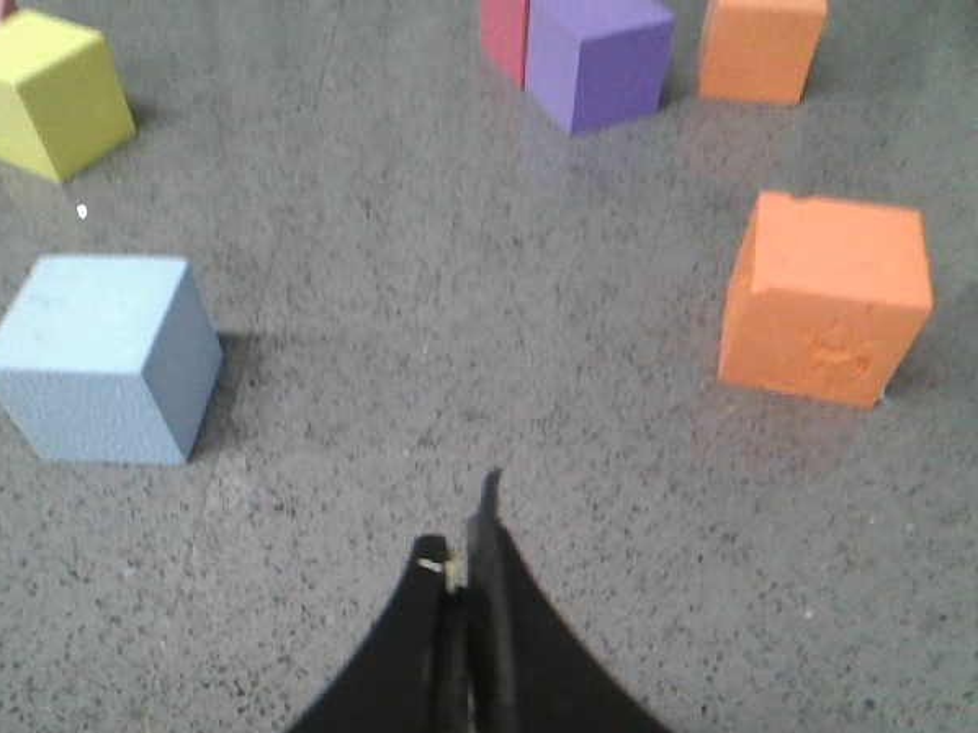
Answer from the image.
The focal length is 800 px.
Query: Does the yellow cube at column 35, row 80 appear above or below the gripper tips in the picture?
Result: above
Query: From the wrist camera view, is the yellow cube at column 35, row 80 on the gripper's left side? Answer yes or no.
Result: yes
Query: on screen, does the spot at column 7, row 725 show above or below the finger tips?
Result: below
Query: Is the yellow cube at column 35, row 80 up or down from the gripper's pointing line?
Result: up
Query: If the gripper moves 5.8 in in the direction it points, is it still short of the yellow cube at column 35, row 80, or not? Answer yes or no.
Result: yes
